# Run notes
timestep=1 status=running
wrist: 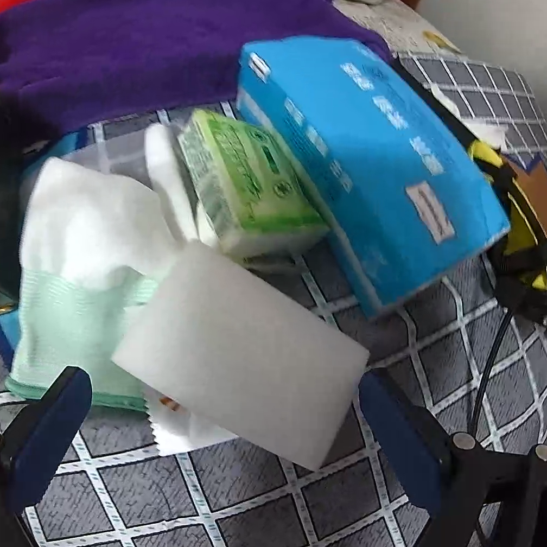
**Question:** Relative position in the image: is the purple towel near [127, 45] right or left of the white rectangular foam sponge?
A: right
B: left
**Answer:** B: left

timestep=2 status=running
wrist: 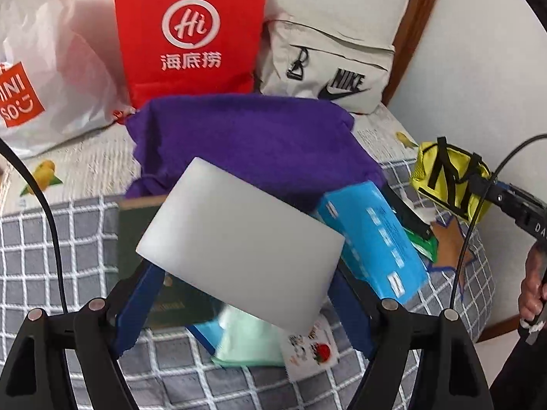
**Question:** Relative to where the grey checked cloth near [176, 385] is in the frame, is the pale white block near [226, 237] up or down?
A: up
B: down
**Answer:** A: up

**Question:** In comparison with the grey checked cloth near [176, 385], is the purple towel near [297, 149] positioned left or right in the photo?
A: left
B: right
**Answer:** B: right

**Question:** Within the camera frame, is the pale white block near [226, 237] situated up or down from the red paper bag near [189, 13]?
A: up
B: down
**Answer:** B: down

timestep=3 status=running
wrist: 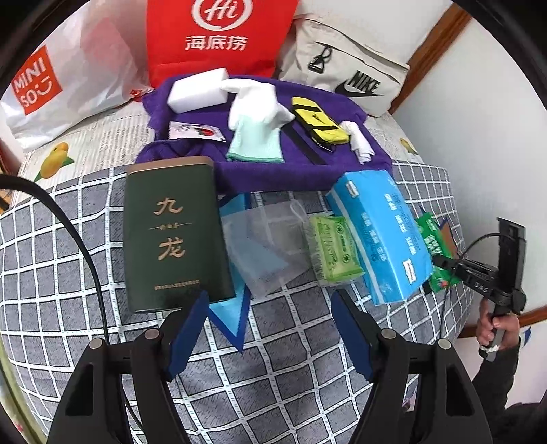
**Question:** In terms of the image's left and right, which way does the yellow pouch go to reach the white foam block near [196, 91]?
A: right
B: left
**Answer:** B: left

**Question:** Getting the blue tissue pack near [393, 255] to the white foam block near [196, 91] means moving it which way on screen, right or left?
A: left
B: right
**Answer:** A: left

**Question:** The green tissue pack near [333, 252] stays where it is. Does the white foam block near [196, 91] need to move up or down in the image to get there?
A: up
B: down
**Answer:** B: down

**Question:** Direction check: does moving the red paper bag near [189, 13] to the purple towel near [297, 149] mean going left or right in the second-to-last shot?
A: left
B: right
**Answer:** B: right

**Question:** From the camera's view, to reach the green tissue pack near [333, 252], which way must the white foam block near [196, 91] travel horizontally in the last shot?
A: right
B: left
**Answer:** A: right

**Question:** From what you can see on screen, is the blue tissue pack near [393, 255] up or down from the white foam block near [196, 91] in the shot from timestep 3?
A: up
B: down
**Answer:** B: down

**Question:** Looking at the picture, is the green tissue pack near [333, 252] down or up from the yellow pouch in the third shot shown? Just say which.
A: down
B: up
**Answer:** A: down

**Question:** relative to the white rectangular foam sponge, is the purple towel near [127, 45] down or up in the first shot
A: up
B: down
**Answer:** A: up

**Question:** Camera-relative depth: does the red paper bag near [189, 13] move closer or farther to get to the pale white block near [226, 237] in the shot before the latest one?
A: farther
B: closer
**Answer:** B: closer

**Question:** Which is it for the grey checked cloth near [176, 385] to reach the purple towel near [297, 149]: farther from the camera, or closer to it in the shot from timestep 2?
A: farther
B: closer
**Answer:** A: farther

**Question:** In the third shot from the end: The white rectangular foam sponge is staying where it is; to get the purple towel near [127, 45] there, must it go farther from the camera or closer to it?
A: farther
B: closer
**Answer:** B: closer

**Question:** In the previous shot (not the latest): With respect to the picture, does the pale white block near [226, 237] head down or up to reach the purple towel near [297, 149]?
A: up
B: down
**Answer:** A: up

